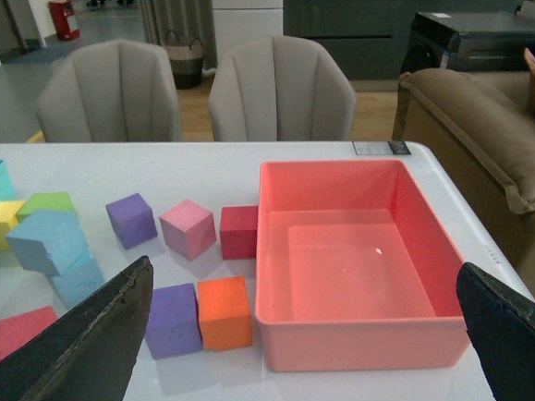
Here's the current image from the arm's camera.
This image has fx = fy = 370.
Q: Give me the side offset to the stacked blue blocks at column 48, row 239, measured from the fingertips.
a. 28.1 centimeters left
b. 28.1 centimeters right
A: a. 28.1 centimeters left
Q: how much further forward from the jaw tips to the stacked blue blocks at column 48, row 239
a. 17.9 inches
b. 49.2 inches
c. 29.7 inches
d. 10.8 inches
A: d. 10.8 inches
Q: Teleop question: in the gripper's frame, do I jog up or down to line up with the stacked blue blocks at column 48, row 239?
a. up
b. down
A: b. down
